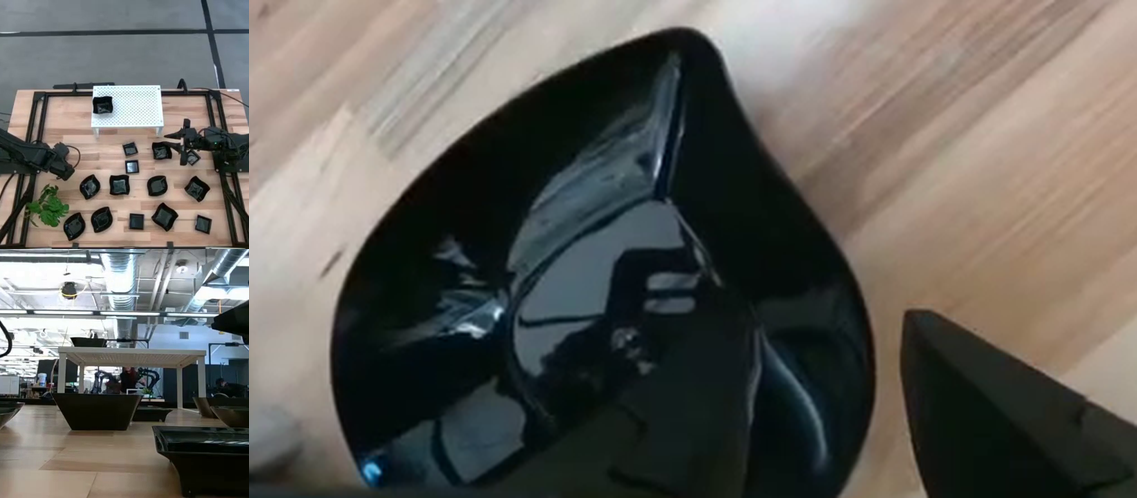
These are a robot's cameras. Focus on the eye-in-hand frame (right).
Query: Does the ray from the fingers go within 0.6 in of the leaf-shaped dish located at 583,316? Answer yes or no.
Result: no
